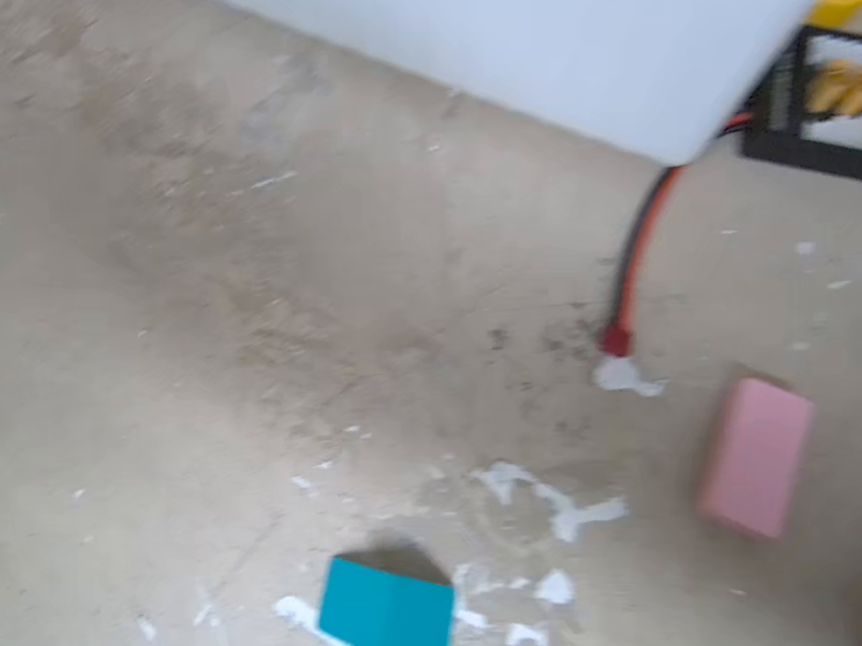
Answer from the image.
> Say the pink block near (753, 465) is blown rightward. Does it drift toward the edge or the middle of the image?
the edge
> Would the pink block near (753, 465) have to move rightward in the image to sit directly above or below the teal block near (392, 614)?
no
